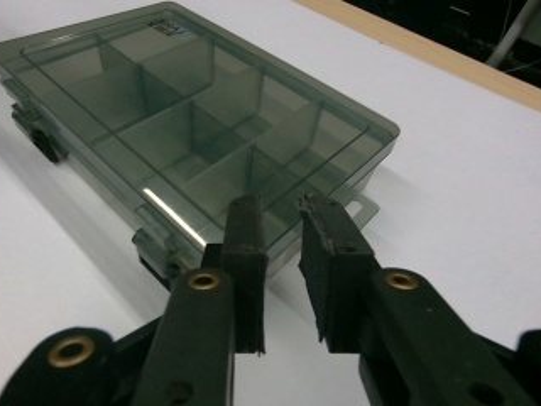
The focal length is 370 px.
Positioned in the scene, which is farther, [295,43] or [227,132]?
[295,43]

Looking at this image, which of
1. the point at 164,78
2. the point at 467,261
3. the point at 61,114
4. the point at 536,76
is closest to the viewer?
the point at 61,114

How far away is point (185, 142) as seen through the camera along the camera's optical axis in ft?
0.72

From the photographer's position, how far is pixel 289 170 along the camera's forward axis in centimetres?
17.9

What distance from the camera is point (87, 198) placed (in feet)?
0.67

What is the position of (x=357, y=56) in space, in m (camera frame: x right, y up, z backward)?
(0.080, 0.135, -0.343)

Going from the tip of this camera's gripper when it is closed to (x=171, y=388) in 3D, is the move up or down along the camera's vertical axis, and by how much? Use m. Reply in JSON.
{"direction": "down", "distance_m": 0.017}

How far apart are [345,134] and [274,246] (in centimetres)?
10.9

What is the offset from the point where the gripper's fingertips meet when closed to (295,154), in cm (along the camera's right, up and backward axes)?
(1.2, 3.5, -10.9)

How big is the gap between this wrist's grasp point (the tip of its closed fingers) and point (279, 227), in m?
0.04

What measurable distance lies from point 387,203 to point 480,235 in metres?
0.06

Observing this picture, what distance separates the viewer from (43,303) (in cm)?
16.4

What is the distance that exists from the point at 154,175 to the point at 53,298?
77mm

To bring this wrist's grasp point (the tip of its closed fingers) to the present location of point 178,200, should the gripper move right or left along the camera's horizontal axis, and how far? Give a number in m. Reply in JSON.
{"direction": "left", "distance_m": 0.041}

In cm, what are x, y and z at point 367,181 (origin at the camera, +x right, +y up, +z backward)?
(5.9, 1.3, -22.8)

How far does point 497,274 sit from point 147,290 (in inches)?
7.35

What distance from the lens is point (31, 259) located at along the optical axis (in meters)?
0.18

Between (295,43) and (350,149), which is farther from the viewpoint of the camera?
(295,43)

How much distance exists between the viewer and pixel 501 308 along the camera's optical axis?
194 millimetres

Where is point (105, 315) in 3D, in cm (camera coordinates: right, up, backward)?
(-7.6, -5.2, -16.4)

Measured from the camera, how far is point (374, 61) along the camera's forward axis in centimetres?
34.0

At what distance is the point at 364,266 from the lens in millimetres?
73

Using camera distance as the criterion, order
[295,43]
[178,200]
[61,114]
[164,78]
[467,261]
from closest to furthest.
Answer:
1. [178,200]
2. [61,114]
3. [467,261]
4. [164,78]
5. [295,43]

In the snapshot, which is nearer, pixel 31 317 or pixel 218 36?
pixel 31 317

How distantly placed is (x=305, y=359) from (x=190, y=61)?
0.20m

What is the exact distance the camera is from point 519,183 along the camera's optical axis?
10.11 inches

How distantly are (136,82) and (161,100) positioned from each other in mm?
21
